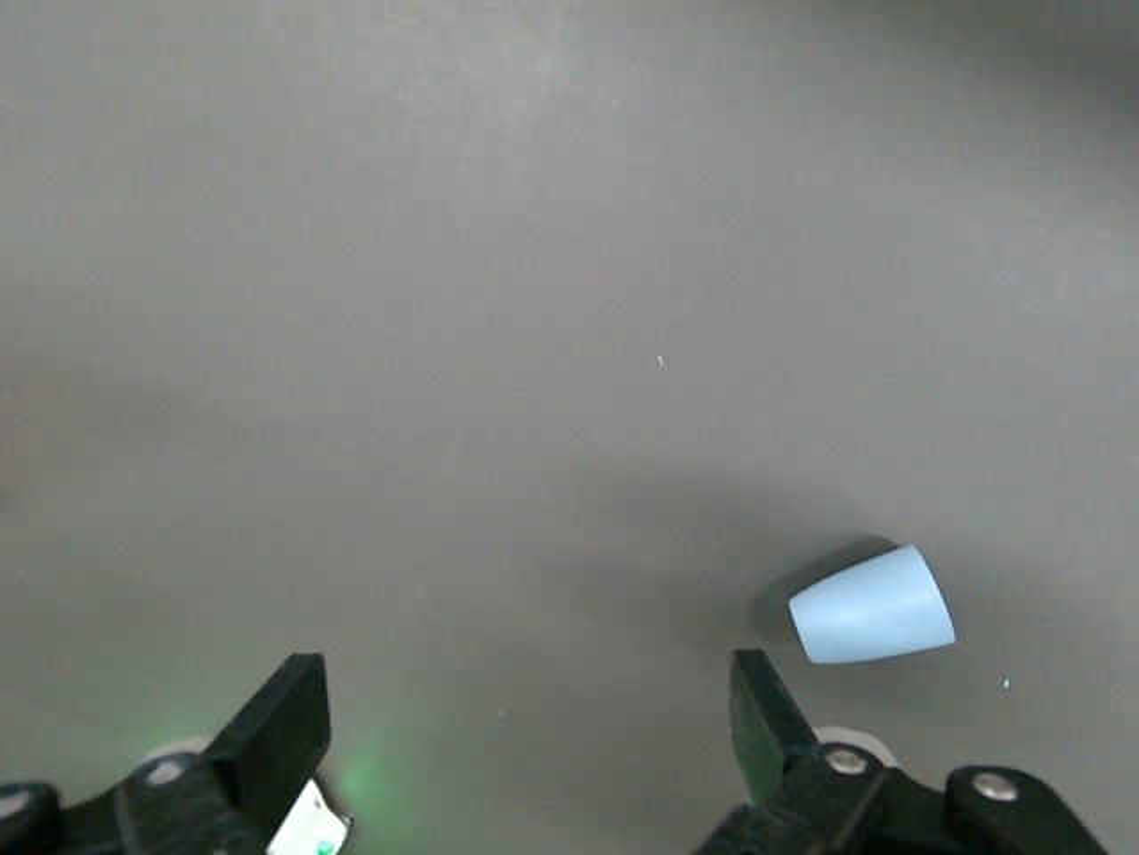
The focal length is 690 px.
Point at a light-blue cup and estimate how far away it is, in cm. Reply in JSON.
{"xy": [880, 610], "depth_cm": 50.4}
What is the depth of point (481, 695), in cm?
62.2
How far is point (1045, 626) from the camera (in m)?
0.57
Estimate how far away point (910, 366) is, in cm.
52.6
